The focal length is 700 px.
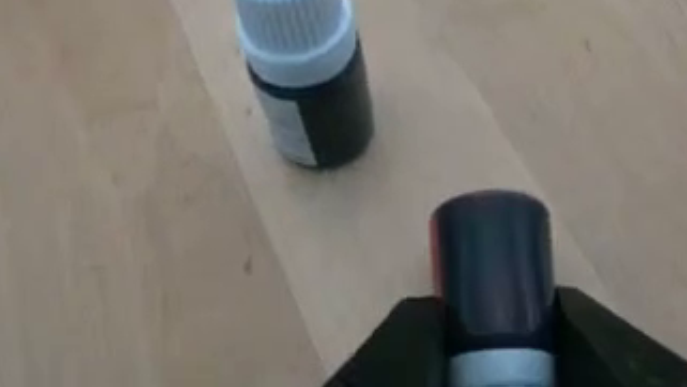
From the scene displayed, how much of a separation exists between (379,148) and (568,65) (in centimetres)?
3.6

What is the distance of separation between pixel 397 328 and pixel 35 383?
0.05 metres

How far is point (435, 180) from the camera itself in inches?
4.31

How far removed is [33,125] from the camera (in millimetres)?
125

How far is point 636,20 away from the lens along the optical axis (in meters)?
0.12

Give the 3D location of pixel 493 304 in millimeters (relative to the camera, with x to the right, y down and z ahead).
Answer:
(19, 14, 88)

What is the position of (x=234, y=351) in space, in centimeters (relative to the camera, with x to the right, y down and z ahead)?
(-1.5, 2.3, 10.2)

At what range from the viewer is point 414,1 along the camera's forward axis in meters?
0.13

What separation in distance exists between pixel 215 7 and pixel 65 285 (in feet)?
0.18

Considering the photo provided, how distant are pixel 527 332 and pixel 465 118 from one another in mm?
41

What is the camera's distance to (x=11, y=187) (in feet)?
0.39

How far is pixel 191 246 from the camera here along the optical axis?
0.11 metres

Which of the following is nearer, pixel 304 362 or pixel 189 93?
pixel 304 362

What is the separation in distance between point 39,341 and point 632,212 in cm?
9.0

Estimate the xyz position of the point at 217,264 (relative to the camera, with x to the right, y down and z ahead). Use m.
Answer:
(-0.019, 0.011, 0.108)

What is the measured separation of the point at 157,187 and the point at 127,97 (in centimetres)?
1.9

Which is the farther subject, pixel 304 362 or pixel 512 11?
pixel 512 11

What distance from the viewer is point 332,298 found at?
10.3 cm

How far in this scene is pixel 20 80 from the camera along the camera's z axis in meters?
0.13

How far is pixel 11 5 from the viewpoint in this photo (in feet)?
0.46
